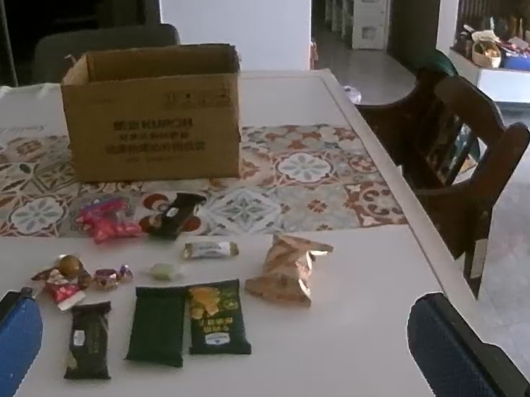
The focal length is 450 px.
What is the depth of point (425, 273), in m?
0.428
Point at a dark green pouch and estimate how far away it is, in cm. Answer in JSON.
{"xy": [160, 309], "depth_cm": 40.1}
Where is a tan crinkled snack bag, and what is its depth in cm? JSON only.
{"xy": [284, 279], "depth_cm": 40.4}
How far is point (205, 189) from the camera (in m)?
0.587
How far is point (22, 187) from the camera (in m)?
0.605
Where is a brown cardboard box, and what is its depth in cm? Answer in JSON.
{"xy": [144, 112], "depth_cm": 55.2}
